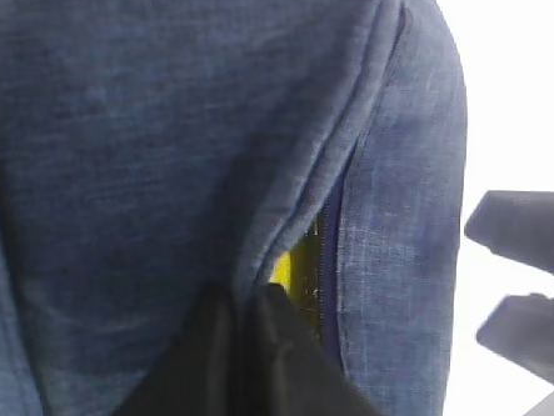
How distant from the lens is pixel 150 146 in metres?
0.110

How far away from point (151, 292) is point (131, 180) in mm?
23

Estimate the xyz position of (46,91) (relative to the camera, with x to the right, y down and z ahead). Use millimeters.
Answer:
(-41, -20, 105)

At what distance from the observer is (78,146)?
108 millimetres

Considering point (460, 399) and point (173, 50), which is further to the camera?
point (460, 399)

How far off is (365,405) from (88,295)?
61 millimetres

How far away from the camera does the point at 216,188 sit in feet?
0.376

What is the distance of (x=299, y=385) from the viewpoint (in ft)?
0.275

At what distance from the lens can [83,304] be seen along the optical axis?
4.66 inches

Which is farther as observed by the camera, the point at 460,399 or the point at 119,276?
the point at 460,399

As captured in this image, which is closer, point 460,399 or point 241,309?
point 241,309

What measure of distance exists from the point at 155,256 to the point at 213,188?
0.017 metres

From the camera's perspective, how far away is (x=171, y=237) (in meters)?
0.116

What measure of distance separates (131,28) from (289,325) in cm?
5.7

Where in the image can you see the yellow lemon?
(283, 269)

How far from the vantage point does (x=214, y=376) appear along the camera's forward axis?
85 mm

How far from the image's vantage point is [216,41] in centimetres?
10.6

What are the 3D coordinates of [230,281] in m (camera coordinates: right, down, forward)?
(-0.009, 0.014, 0.116)
